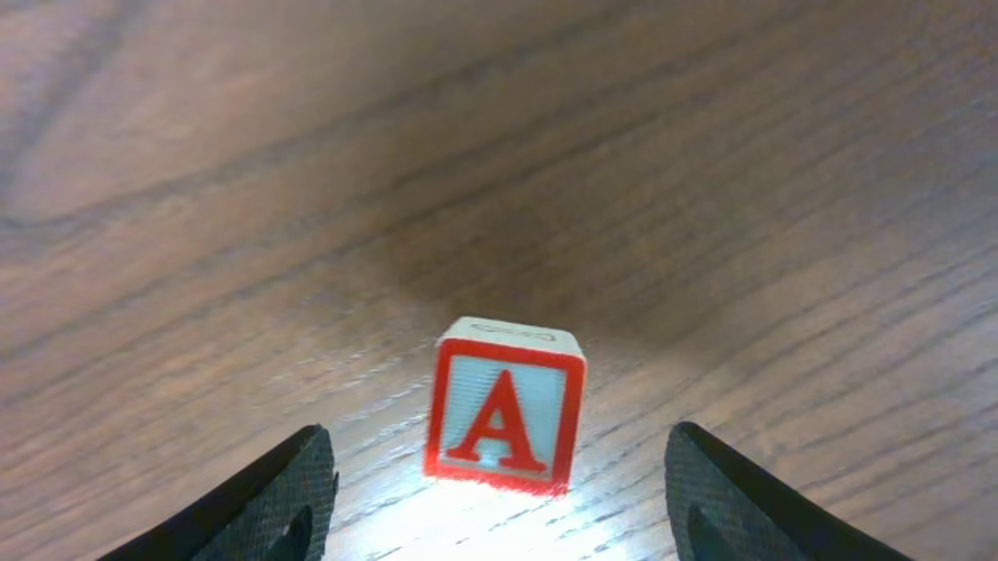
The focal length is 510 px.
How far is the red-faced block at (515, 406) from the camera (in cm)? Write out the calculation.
True size ≈ 2.8 cm
Opposite edges: (434, 394), (579, 416)
Size in pixels = √((579 - 434)² + (416 - 394)²) = 147 px
Distance from the camera = focal length × true size / size in pixels = 510 × 2.8 / 147 = 9.7 cm
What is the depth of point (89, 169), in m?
0.13
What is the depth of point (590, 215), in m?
0.13
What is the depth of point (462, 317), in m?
0.13
